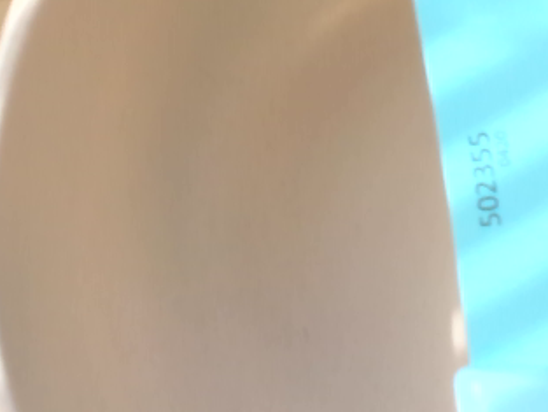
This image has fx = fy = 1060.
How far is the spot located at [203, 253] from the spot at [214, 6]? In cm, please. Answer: approx. 5.6 cm
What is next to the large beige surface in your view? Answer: A bright blue surface with dark printed digits is to the right of the beige surface.
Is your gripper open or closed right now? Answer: I can't tell, because no gripper fingers can be clearly made out in this view.
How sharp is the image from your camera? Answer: Mostly blurry and out of focus.
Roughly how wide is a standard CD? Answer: About 12 centimetres.
